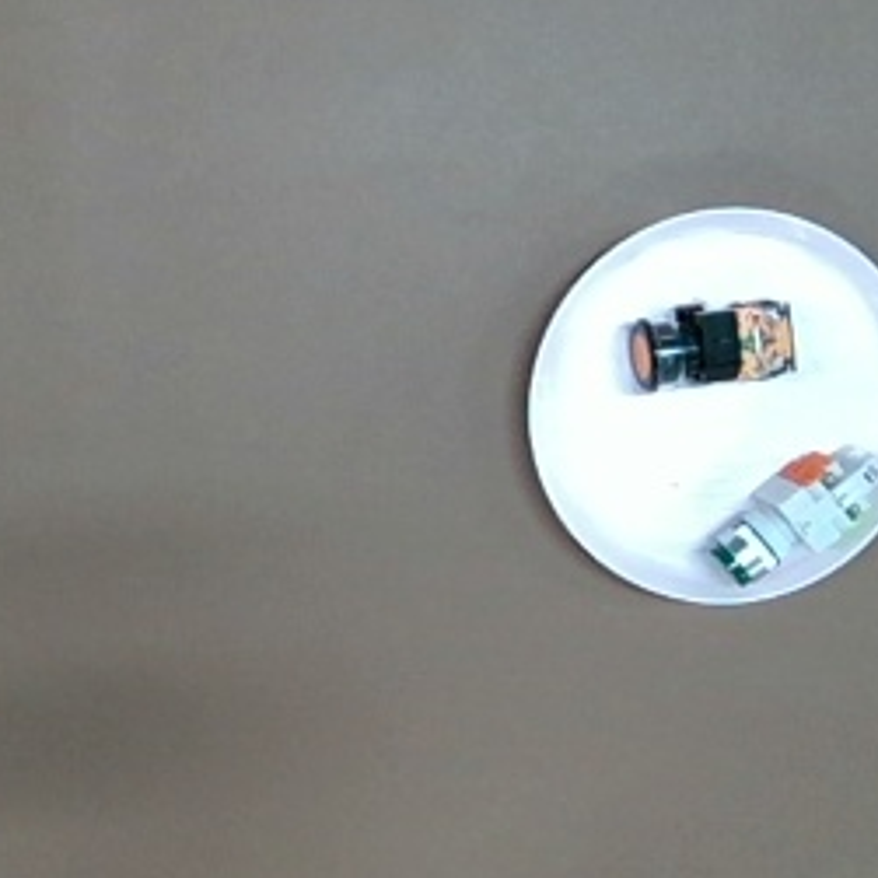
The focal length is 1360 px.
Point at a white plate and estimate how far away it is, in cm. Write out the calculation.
Location: (645, 470)
Edge pixels: (729, 211), (729, 603)
Apparent size = 603 - 211 = 392 px
Physical size ≈ 18.4 cm
Depth = focal length × physical size / apparent size = 1360 × 18.4 / 392 = 63.8 cm
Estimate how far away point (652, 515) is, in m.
0.65
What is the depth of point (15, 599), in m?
0.67
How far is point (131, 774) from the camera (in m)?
0.67
